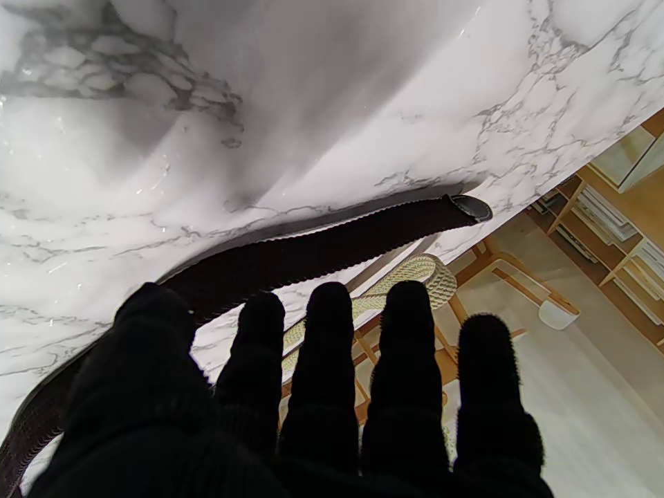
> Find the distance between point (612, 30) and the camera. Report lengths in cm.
~22.1 centimeters
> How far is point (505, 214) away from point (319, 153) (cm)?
~33.1 centimeters
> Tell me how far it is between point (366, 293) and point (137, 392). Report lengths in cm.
~31.5 centimeters
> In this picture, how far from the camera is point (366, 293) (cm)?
~36.7 centimeters
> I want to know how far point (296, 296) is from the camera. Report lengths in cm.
~31.0 centimeters
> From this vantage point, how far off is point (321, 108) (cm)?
~15.3 centimeters
